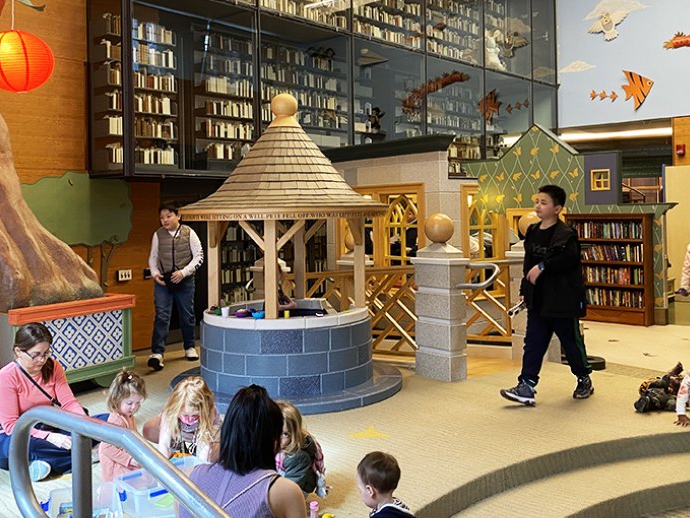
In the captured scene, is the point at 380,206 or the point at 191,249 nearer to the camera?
the point at 380,206

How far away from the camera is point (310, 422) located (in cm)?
481

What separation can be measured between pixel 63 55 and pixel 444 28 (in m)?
6.23

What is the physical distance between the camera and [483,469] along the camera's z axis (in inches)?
152

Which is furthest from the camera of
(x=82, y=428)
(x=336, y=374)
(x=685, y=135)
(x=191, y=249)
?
(x=685, y=135)

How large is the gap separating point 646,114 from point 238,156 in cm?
772

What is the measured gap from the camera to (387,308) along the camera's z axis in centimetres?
684

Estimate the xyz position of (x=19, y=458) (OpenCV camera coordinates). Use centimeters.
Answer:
(-119, 73, 259)

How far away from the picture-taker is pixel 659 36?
1205 cm

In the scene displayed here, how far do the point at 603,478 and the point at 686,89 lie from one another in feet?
31.9

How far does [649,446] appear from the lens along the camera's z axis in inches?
177

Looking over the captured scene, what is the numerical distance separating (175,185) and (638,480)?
6.42 metres

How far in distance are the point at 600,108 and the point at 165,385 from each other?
998 cm

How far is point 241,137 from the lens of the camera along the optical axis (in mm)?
8420

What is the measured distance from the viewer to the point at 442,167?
26.9 ft

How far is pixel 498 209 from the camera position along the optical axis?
9.50m

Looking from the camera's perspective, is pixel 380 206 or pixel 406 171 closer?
pixel 380 206

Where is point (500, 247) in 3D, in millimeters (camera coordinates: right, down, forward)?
(2080, -155, 9366)

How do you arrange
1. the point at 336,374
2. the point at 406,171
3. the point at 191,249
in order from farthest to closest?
1. the point at 406,171
2. the point at 191,249
3. the point at 336,374

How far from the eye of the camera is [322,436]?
176 inches

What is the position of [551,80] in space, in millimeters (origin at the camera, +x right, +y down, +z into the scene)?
(3932, -3392, 13271)

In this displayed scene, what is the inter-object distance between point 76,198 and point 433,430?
16.2 ft

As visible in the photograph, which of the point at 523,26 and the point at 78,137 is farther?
the point at 523,26
